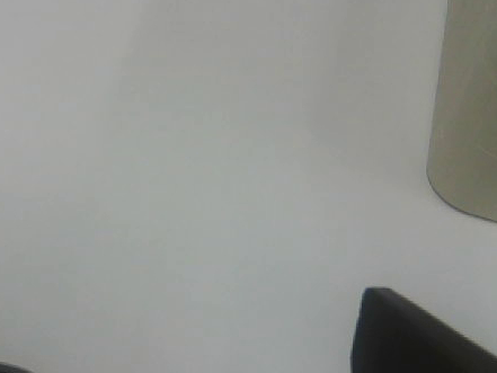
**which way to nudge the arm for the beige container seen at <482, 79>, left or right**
Right.

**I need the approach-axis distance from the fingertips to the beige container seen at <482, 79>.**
About 9.0 in.

